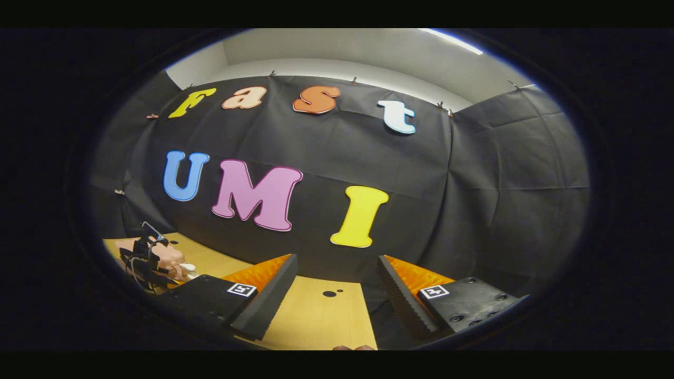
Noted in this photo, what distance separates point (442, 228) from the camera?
0.59 meters

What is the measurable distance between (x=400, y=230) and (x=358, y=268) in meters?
0.25

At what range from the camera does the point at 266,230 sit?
1.884ft

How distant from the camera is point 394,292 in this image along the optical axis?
8.7 centimetres

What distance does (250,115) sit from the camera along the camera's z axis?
54.0 centimetres

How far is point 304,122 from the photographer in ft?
1.85

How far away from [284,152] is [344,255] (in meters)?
0.51

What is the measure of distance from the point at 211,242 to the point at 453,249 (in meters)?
1.19

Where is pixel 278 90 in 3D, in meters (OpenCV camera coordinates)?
(-0.298, -0.643, 0.553)

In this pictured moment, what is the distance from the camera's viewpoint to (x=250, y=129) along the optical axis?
0.54 metres

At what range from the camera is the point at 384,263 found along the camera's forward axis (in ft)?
0.41

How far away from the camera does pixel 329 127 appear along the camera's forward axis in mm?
571

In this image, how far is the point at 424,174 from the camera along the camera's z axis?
1.960ft

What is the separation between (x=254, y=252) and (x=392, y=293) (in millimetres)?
656

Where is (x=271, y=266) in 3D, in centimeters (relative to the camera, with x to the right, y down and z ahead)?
(-5.4, 6.0, 11.1)

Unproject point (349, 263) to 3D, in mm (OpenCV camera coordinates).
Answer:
(51, 283, 604)

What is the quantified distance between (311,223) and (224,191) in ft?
1.35

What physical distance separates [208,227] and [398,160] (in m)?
0.93
